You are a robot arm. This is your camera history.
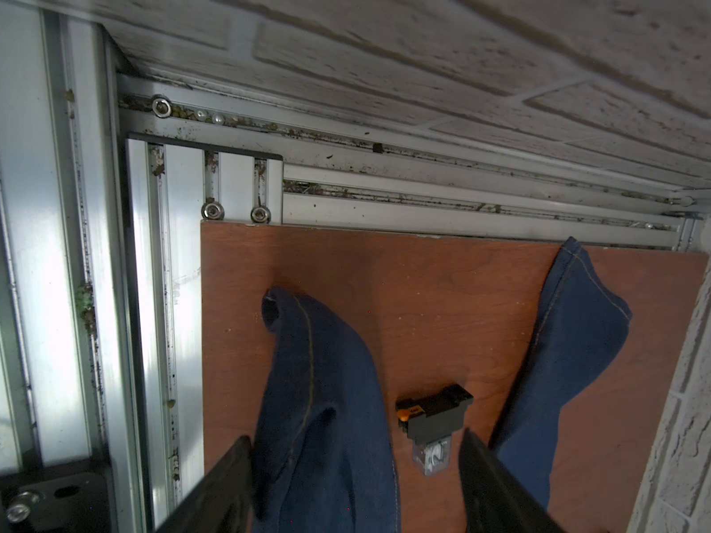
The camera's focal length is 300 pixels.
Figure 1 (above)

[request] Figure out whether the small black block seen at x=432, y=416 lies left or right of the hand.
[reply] right
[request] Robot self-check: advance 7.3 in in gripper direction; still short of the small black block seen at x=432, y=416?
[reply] no
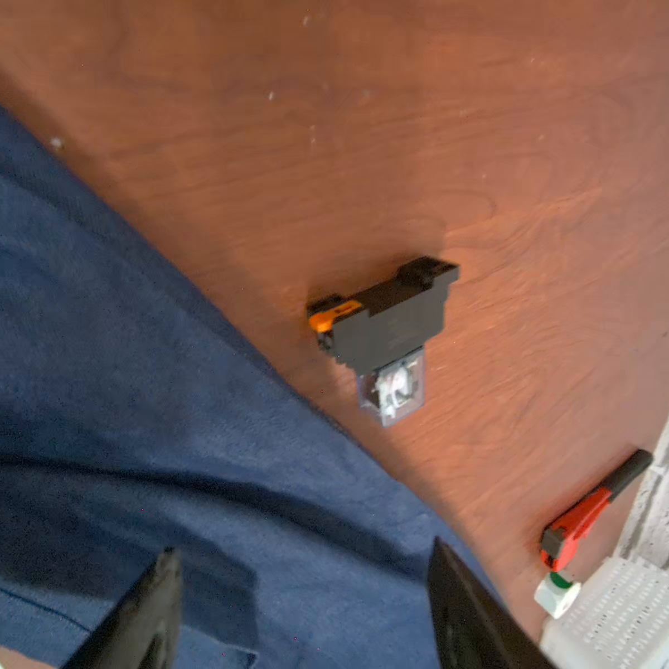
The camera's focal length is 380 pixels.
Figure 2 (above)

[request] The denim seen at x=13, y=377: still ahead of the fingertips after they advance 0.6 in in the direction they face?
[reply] yes
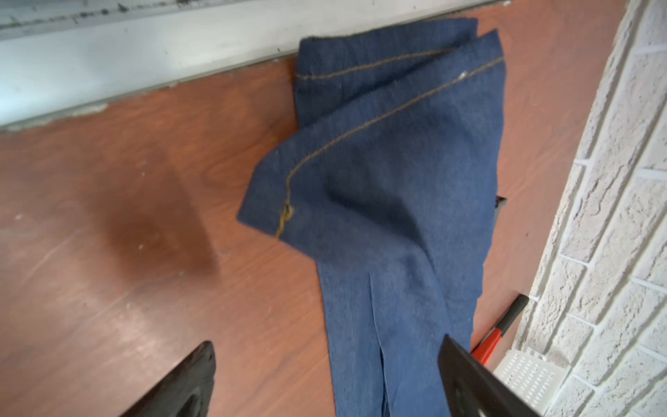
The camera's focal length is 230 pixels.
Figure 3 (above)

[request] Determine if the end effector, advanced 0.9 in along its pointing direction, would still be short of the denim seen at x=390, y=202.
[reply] yes
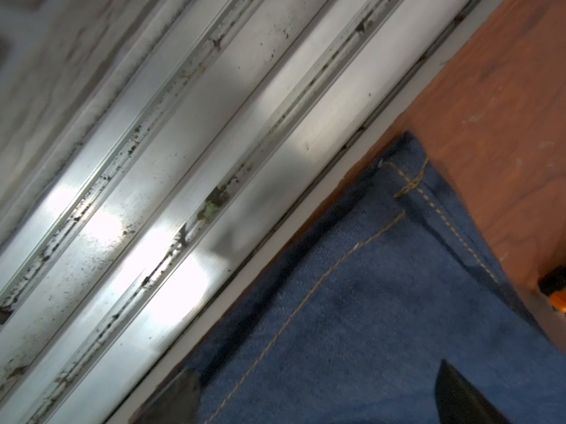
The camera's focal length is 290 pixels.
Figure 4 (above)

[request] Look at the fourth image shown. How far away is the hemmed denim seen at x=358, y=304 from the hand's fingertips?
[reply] 1.6 in
